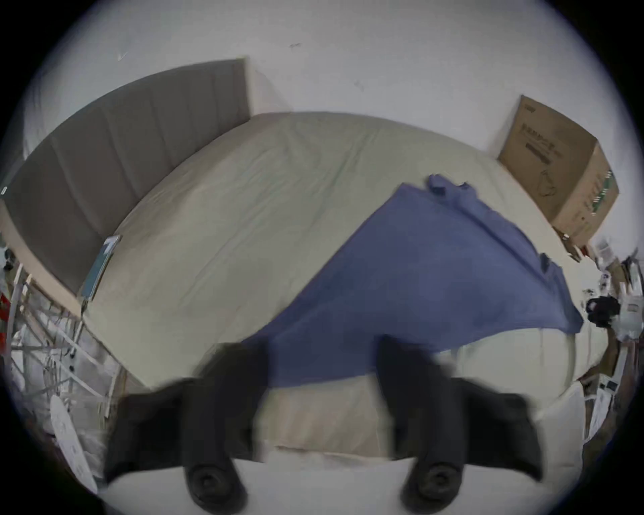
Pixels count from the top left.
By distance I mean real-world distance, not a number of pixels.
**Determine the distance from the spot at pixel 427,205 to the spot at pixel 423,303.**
8.5 in.

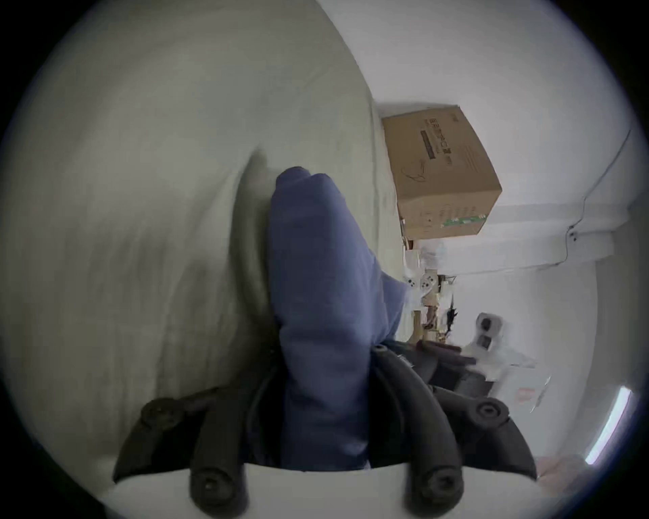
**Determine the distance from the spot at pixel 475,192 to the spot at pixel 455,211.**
6.7 in.

